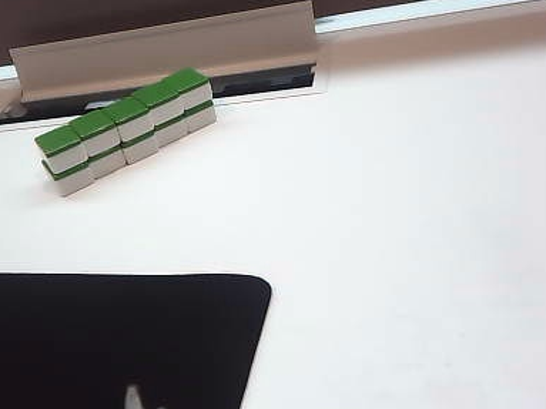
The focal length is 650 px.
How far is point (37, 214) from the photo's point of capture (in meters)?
0.535

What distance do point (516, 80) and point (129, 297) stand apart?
37.7 centimetres

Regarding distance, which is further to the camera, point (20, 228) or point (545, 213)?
point (20, 228)

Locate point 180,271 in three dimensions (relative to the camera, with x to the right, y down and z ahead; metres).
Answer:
(-0.063, 0.046, 0.440)

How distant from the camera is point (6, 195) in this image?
57.1 cm

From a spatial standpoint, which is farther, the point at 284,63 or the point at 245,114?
the point at 284,63

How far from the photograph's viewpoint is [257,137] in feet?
1.891

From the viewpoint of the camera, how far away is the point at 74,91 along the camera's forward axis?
2.468 feet

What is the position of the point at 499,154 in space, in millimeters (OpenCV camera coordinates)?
(163, -37, 487)

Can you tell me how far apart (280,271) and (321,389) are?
3.80 inches

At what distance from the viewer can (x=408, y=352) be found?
35.5 centimetres

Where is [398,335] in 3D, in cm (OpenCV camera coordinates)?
(6.7, 7.1, 36.5)

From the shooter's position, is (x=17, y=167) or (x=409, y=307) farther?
(x=17, y=167)

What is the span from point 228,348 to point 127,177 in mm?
239

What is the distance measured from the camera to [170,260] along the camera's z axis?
45.2 centimetres

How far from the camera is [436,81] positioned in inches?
23.56

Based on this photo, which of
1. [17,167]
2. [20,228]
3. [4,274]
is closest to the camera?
[4,274]

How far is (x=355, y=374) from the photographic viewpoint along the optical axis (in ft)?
1.144

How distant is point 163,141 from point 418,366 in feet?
1.092

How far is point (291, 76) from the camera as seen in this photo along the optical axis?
671mm

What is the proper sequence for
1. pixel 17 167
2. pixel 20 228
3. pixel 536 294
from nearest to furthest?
pixel 536 294 → pixel 20 228 → pixel 17 167

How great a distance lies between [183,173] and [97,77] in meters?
0.273

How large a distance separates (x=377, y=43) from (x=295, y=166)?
243 mm
